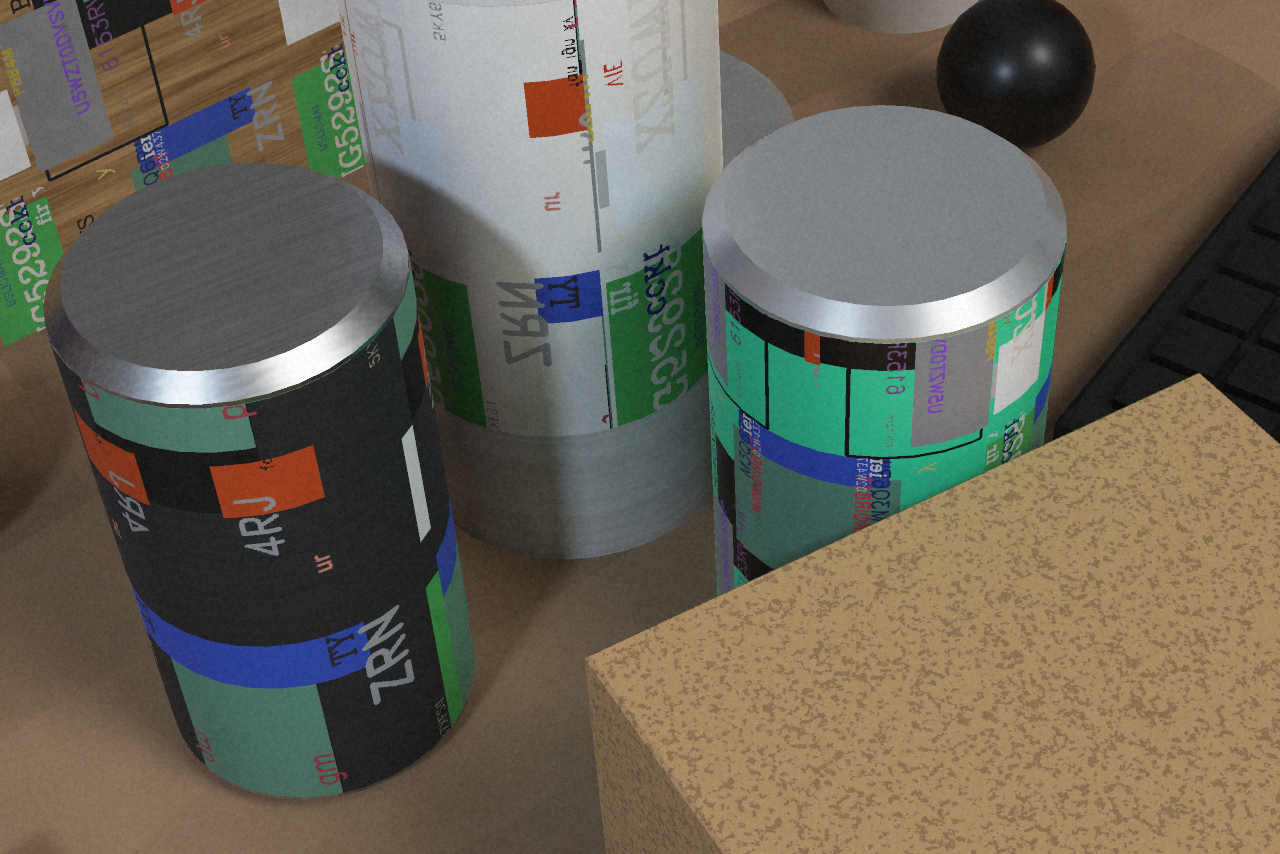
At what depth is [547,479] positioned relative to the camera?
1.554 ft

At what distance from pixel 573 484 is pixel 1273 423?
0.527 feet

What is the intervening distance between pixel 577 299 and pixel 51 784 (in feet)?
0.501

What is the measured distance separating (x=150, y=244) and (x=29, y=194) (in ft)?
1.891

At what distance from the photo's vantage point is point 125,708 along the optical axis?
467mm

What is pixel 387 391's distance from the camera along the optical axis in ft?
1.257

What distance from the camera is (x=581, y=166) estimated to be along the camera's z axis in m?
0.414

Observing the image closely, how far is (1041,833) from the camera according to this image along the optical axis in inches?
12.92

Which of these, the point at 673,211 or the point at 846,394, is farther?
the point at 673,211

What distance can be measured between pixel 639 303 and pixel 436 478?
61mm

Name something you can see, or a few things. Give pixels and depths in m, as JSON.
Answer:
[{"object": "can", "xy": [871, 323], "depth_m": 0.366}]

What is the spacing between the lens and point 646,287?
442 mm

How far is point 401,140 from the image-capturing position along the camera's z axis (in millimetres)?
420

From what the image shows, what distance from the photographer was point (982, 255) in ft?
1.225

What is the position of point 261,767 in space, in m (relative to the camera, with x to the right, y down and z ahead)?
(-0.077, 0.070, 0.436)

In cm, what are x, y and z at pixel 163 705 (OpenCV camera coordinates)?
(-10.4, 6.1, 46.7)

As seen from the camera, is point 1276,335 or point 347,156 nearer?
point 1276,335

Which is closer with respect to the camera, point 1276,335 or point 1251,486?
point 1251,486
